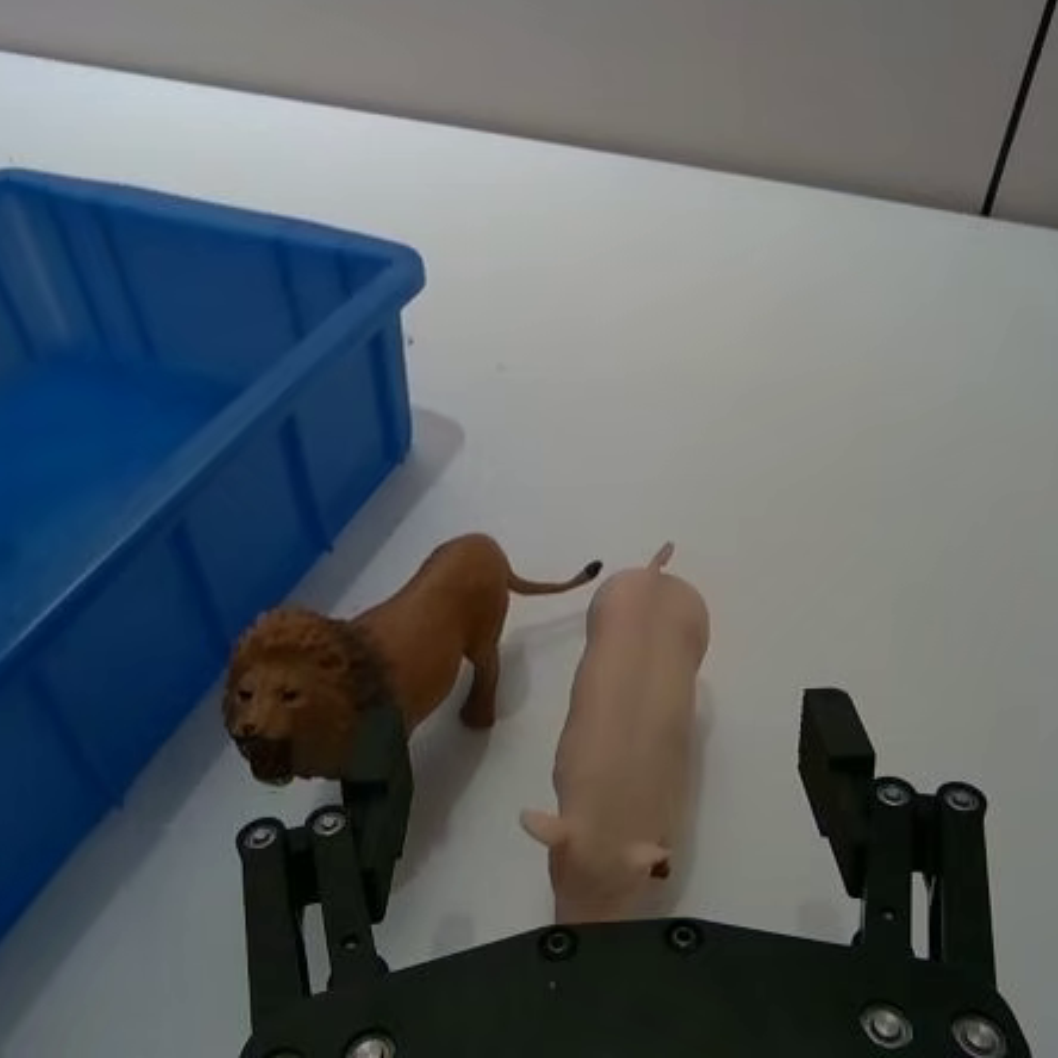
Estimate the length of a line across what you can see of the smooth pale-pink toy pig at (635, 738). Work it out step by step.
Real span ~ 2.8 cm
Edges: (568, 721), (690, 752)
Span in the image = sqrt((690 - 568)**2 + (752 - 721)**2) = 126 px
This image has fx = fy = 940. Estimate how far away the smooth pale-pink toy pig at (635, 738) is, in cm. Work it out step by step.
Depth = focal length * real span / span in the image = 940 * 2.8 / 126 = 20.9 cm
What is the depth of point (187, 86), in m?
0.597
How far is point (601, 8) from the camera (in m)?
0.493
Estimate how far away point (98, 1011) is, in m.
0.196
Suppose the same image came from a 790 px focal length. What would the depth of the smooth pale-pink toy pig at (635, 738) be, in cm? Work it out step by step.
Depth = focal length * real span / span in the image = 790 * 2.8 / 126 = 17.6 cm
